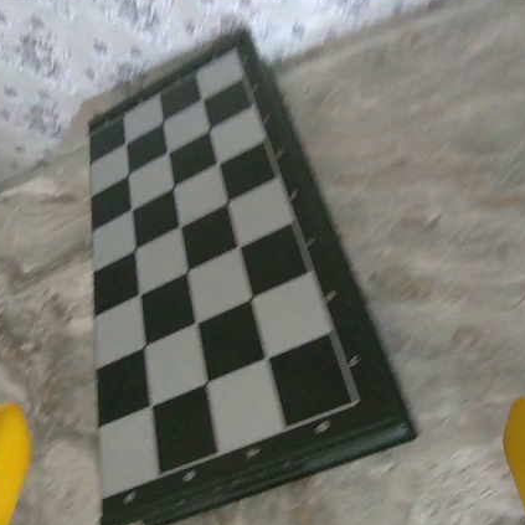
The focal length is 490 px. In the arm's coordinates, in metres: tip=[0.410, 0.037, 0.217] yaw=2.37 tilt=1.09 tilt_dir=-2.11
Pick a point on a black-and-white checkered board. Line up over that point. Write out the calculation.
Black-and-white checkered board: pixel (221, 358)
Spot straight below the gripper: (431, 509)
Offset right in the image ≈ -0.098 m
Offset up in the image ≈ 0.081 m
Image right, in the arm's axes = (cos(yaw), sin(yaw)) = (cos(2.37), sin(2.37)) = (-0.717, 0.697)
Image up, in the arm's axes = (-sin(yaw), cos(yaw)) = (-0.697, -0.717)
Move = offset right × image right + offset up × image up = -0.098 × (-0.717, 0.697) + 0.081 × (-0.697, -0.717) = (0.014, -0.126) m
Goal = tip + move = (0.410, 0.037) + (0.014, -0.126) = (0.424, -0.089) m
Length of the move = √(0.014² + (-0.126)²) = 0.127 m
Lined up before moving (within 0.02 m)? 0.127 ≥ 0.02, so no
